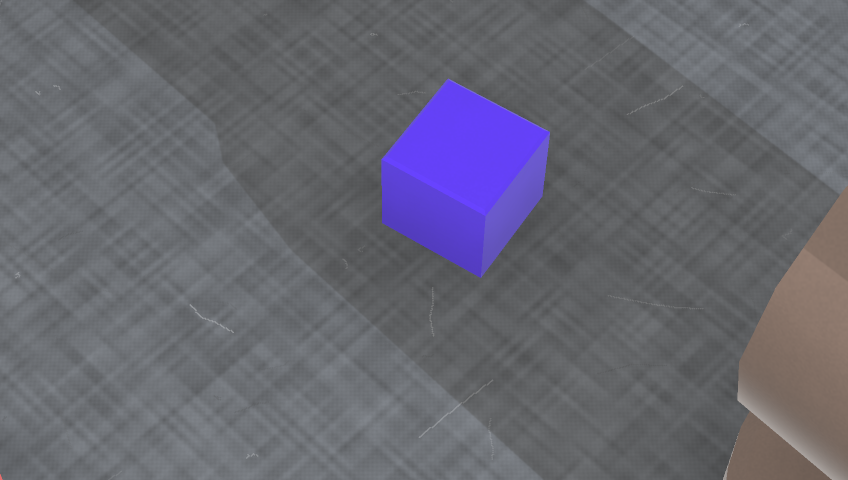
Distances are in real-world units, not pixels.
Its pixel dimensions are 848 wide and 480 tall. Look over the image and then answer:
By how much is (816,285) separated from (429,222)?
168 mm

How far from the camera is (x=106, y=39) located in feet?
1.80

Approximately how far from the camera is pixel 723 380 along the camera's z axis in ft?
1.61

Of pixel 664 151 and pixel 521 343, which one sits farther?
pixel 664 151

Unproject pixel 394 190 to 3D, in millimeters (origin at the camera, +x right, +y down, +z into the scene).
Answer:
(-8, -13, 497)

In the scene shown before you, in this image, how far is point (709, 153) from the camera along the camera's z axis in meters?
0.53

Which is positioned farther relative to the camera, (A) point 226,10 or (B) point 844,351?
(A) point 226,10

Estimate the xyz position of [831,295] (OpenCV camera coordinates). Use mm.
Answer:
(76, 10, 347)

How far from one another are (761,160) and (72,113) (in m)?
0.20

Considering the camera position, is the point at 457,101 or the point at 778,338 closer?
the point at 778,338

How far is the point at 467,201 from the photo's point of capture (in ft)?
1.58

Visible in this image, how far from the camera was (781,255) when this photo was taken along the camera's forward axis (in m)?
0.51

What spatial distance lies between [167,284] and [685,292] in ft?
0.46

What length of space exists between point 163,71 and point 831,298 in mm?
256

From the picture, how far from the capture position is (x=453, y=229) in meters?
0.49

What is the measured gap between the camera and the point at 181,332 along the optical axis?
0.50 metres

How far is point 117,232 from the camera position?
0.51 metres
